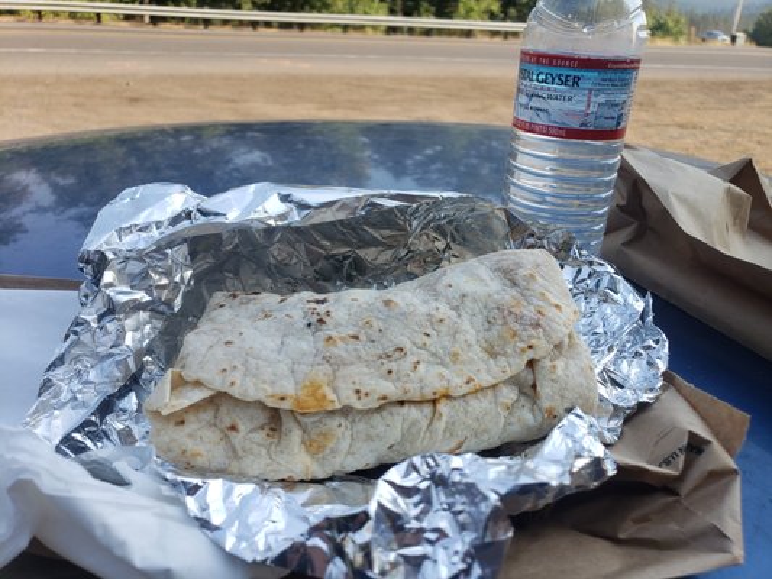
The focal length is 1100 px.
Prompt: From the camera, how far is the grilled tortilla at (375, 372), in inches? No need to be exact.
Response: Estimated at 19 inches.

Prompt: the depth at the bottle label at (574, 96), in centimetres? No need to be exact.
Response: It's roughly 59 centimetres from the lens.

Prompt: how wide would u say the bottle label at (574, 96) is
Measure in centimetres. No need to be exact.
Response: 6 centimetres

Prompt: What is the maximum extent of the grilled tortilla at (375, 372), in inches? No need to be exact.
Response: Around 8 inches, longest side.

